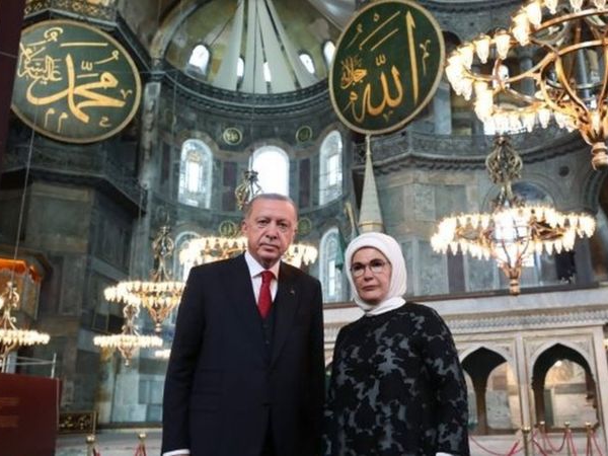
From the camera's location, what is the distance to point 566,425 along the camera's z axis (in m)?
5.12

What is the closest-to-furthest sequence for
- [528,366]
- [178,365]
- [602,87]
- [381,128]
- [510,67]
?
[178,365] < [602,87] < [528,366] < [381,128] < [510,67]

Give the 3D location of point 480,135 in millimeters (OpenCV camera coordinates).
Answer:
(4302, -2256, 13956)

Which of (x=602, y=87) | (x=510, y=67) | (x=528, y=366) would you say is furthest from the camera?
(x=510, y=67)

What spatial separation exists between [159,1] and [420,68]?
36.7ft

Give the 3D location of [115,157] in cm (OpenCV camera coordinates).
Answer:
(-558, -209, 1771)

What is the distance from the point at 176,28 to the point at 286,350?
20109 mm

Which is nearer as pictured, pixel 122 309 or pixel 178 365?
pixel 178 365

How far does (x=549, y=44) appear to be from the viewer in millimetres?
5096

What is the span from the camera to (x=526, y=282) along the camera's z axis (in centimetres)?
1385

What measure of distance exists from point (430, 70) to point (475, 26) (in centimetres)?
415

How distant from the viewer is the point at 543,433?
604 cm

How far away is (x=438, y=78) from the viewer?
436 inches

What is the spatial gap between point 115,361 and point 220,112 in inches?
376

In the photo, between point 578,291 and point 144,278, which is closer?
point 578,291

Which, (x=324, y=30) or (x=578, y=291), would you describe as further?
(x=324, y=30)

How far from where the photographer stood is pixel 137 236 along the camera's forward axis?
17.5 meters

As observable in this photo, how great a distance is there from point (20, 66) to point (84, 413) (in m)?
7.67

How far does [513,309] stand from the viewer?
7.08 m

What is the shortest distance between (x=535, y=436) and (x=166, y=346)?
1254cm

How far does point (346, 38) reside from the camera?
13145 mm

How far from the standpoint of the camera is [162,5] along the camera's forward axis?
64.1ft

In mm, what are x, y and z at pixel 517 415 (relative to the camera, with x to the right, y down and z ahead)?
(3020, 2663, 8091)
